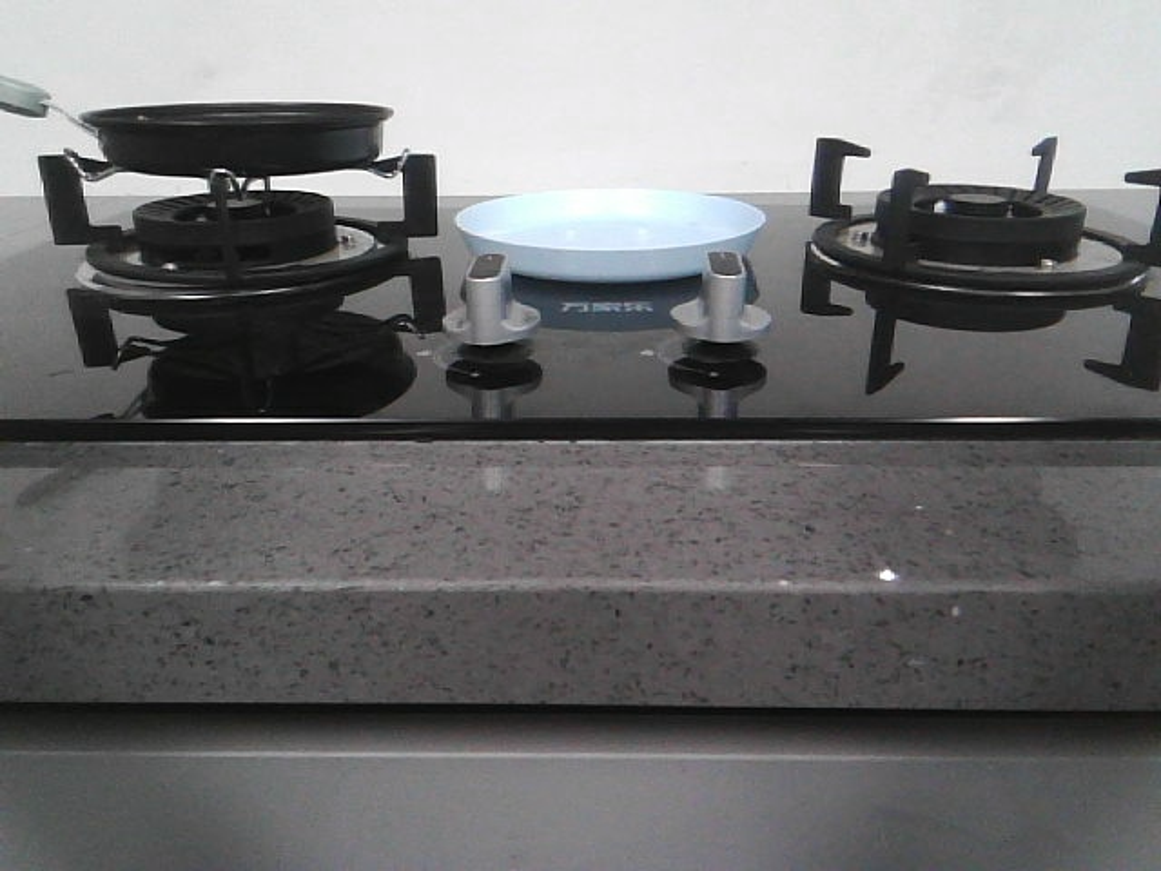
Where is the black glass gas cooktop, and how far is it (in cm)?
(604, 362), 84.8 cm
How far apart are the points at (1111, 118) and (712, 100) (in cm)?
33.9
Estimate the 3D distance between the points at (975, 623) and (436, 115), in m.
0.66
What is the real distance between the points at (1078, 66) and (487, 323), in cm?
65.6
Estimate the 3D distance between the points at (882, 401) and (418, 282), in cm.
49.2
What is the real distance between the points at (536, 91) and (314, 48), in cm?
18.9
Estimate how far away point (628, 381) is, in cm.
85.5
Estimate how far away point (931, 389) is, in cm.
85.0
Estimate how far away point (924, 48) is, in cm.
74.0
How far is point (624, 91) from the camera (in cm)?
75.5
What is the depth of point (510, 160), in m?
0.78
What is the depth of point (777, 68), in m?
0.75
